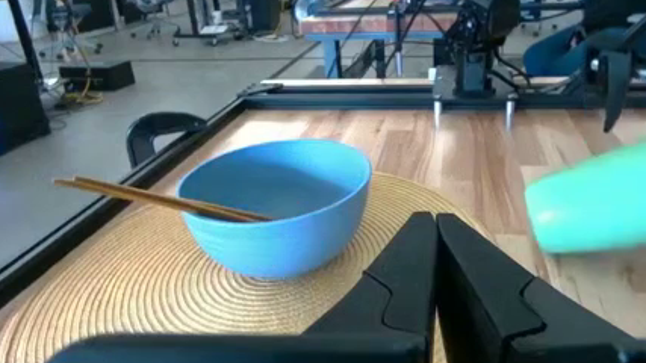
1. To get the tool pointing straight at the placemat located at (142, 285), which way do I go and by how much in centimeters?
left: 21.5 centimeters and down: 17.7 centimeters
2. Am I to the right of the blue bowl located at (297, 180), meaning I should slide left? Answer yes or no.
yes
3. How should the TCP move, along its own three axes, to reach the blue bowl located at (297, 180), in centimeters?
left: 10.7 centimeters, down: 12.9 centimeters and forward: 33.7 centimeters
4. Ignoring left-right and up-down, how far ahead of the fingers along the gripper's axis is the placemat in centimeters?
23.5 centimeters
